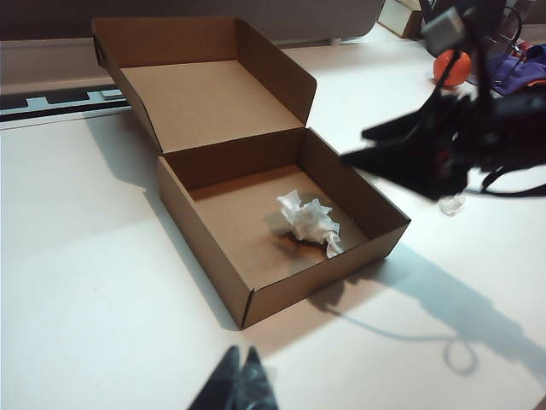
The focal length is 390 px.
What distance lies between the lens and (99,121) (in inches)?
20.21

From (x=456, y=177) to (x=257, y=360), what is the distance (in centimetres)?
21.7

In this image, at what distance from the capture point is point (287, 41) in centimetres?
80.6

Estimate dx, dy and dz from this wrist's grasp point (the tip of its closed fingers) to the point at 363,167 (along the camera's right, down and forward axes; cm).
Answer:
(7.8, -7.0, 22.9)

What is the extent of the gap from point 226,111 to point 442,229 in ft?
1.05

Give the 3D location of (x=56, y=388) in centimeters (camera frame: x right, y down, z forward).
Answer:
(-16.4, 13.4, 28.5)

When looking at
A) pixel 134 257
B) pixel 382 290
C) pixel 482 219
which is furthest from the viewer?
pixel 482 219

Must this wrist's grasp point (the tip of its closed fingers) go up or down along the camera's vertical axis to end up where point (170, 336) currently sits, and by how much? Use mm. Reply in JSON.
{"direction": "down", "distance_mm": 73}

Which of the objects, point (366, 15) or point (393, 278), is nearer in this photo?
point (393, 278)

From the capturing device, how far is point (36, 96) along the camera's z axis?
0.54m

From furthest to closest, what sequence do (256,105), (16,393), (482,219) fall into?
(482,219) > (256,105) > (16,393)

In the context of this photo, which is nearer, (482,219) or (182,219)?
(182,219)

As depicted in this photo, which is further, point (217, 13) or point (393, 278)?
point (217, 13)

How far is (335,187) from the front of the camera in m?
0.49

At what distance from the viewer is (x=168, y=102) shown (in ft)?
1.56

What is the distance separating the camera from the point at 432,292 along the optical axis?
431 millimetres

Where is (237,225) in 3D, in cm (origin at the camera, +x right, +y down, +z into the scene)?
(-4.8, 2.2, 43.5)

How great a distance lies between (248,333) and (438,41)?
28.5 cm

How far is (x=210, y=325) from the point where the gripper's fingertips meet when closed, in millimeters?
265

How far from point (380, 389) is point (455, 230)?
0.27 m

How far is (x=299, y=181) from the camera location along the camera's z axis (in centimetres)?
51.5

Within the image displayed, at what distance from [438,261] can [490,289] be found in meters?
0.06

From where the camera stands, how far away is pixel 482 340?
400 millimetres

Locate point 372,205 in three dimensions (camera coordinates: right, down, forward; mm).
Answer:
(107, -1, 448)

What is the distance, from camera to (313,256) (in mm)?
428

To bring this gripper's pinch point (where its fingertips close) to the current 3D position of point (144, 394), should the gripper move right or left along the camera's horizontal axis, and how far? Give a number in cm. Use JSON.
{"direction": "left", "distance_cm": 9.4}

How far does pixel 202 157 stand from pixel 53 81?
292mm
